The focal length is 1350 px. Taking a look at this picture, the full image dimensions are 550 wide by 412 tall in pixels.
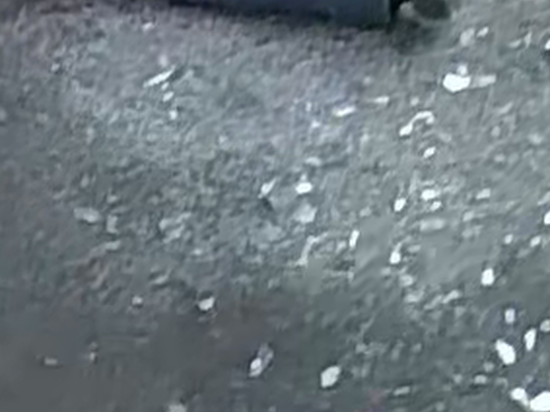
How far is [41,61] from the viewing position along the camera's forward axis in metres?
0.433

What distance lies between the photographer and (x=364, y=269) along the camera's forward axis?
35.3cm

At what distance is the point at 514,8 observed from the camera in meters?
0.434

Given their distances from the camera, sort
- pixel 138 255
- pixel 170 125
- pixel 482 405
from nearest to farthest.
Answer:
pixel 482 405, pixel 138 255, pixel 170 125

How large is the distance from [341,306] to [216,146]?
73mm

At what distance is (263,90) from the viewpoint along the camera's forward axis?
412 millimetres

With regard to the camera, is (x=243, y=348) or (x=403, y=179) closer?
(x=243, y=348)

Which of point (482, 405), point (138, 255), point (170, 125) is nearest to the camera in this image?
point (482, 405)

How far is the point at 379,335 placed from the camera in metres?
0.336

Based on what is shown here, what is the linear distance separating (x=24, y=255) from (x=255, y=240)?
0.063 m

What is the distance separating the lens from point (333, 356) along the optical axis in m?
0.332

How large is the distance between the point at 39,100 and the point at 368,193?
0.111 meters

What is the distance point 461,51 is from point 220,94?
7.6 cm

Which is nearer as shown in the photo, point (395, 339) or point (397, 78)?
point (395, 339)

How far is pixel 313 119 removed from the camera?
1.313 feet

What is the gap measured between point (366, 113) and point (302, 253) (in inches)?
2.44

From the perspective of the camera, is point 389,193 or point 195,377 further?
point 389,193

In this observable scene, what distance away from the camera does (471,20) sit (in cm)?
42.8

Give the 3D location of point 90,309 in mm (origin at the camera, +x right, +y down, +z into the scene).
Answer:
(-48, 27, 351)

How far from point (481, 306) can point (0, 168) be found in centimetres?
14.7

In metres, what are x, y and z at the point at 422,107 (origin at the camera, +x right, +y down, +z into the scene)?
(0.043, -0.029, 0.403)

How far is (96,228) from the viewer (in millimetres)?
373

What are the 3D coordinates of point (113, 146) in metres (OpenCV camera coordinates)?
(-0.047, -0.017, 0.396)
